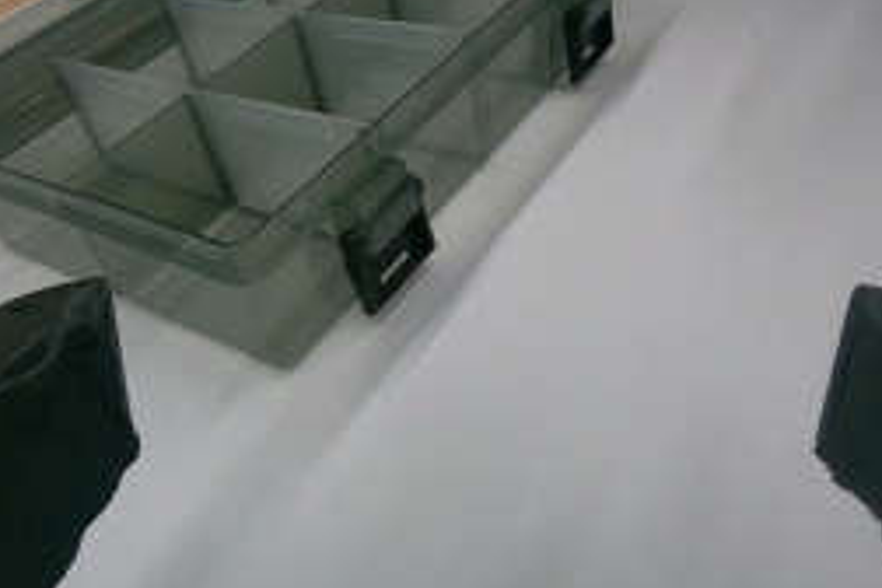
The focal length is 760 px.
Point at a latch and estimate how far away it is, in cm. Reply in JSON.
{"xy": [386, 239], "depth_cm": 18.4}
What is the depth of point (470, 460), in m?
0.162
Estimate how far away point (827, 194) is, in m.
0.203
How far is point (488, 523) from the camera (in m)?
0.151
